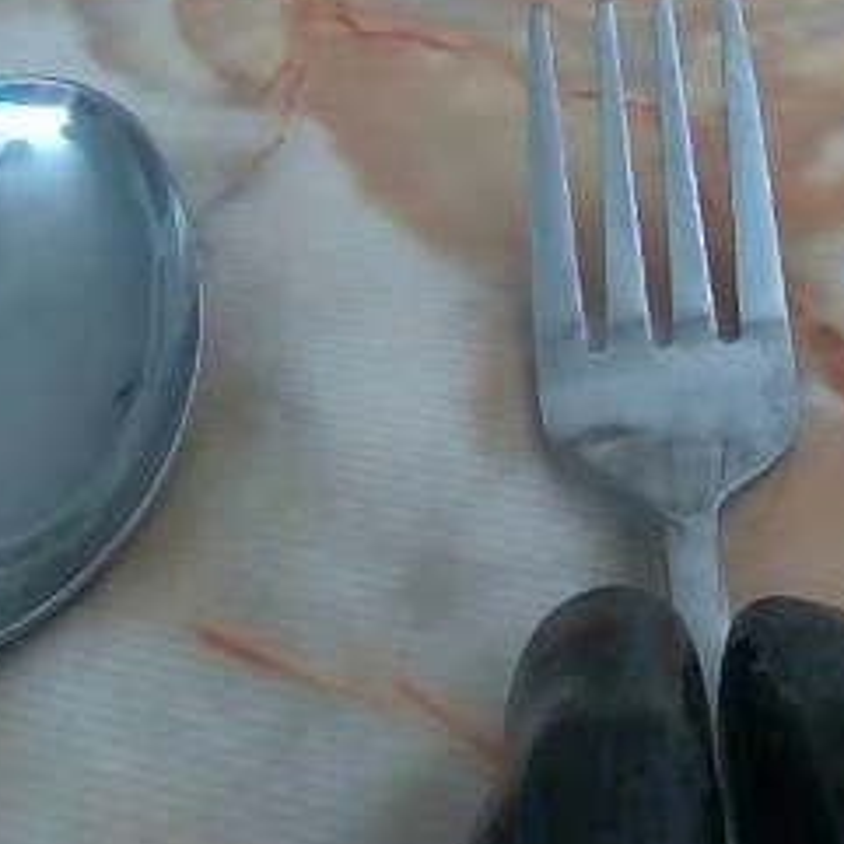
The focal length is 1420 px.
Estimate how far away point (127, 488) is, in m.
0.12
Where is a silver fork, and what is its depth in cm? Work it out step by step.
Location: (674, 422)
Endpoints: (538, 363), (788, 335)
Size in the image = sqrt((788 - 538)**2 + (363 - 335)**2) = 252 px
Real size ~ 2.3 cm
Distance = focal length * real size / size in the image = 1420 * 2.3 / 252 = 13.0 cm
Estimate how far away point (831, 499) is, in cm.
12.1
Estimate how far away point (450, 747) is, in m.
0.11
